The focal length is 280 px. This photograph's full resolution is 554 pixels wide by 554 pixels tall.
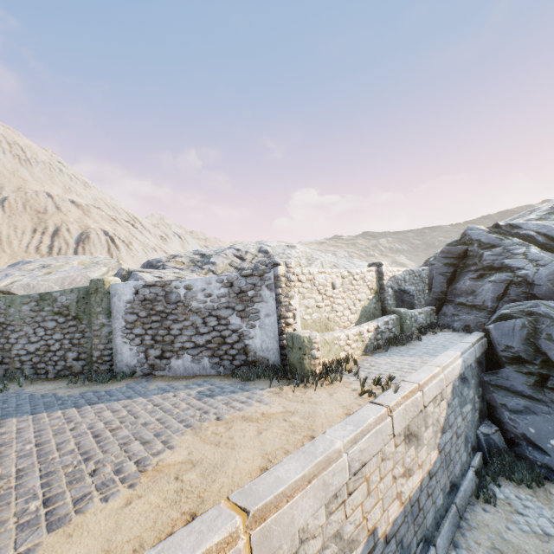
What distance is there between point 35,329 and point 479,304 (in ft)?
54.9

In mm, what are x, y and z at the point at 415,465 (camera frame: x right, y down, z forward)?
(2727, 3696, 5438)

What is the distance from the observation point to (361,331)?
30.1 feet

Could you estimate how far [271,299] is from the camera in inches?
313

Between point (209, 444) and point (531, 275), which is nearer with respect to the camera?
point (209, 444)

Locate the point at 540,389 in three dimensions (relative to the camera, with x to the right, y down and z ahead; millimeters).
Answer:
(7932, 3373, 8336)

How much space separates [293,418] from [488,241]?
1219 cm

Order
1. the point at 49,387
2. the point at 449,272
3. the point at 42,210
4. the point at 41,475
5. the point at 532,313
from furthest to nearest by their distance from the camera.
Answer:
1. the point at 42,210
2. the point at 449,272
3. the point at 532,313
4. the point at 49,387
5. the point at 41,475

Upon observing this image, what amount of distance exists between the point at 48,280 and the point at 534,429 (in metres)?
19.2

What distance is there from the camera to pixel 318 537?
3438 millimetres

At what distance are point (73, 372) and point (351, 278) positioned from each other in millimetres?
10253

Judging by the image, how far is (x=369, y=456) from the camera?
13.9 feet

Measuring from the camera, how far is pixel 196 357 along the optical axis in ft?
27.5

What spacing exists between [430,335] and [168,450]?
10653mm

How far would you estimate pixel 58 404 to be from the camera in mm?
6762

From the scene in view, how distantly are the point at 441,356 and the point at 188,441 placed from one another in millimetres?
6897

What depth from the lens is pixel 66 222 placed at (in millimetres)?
42062

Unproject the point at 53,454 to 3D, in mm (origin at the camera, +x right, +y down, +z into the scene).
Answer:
(-3619, 2863, 4480)

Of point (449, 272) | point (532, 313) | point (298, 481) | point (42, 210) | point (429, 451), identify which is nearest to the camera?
point (298, 481)

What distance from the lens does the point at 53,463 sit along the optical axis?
4.21 metres

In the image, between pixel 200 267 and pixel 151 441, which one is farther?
pixel 200 267

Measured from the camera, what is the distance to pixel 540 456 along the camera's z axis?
302 inches
